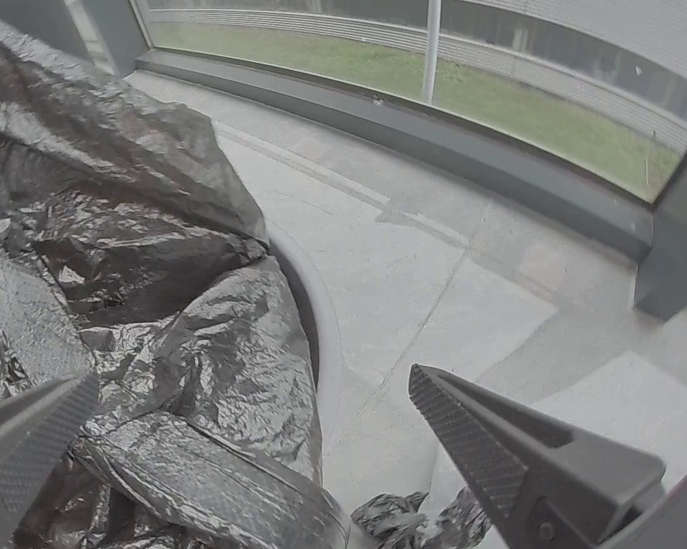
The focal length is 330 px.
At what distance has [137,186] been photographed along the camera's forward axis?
0.127m

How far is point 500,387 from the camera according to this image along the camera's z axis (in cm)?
39.1

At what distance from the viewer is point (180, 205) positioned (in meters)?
0.138

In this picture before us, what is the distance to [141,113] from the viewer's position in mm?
113

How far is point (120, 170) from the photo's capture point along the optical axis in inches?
4.73

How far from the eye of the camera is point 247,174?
576 mm
